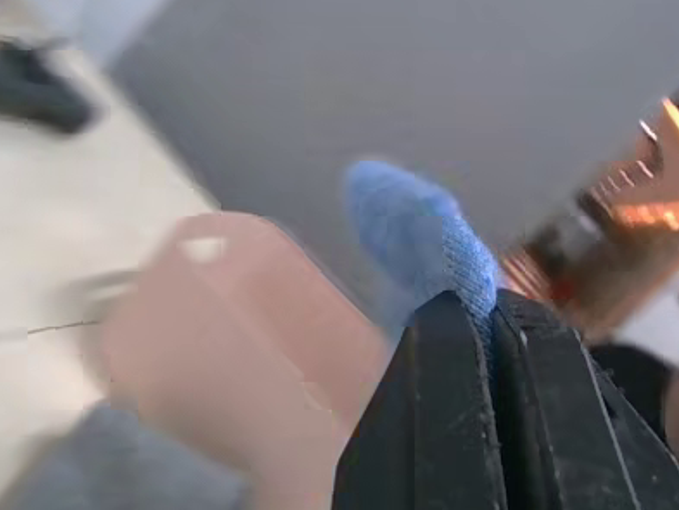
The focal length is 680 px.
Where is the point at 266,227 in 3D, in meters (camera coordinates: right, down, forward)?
(-0.052, -0.021, 0.510)

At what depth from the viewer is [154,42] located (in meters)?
0.902

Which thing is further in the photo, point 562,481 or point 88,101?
point 88,101

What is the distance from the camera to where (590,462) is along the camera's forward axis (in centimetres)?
6.0

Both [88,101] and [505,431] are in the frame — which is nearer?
[505,431]

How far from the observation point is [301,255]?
0.525 metres

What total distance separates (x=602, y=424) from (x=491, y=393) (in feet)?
0.054

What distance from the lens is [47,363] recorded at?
0.375 meters

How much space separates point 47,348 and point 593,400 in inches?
14.46

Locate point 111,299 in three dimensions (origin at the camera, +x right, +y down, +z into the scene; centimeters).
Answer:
(-14.4, 2.8, 45.4)

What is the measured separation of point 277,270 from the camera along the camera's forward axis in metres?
0.528

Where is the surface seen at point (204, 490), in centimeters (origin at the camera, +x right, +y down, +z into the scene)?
(-6.0, 10.6, 31.7)

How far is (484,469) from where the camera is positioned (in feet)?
0.198

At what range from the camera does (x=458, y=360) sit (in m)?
0.072

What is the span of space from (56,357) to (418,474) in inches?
14.17

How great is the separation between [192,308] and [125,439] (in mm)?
83

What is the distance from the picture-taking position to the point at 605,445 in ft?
0.203

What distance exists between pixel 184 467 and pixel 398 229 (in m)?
0.251

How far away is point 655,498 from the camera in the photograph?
0.059 meters

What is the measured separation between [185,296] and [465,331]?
31.9 centimetres
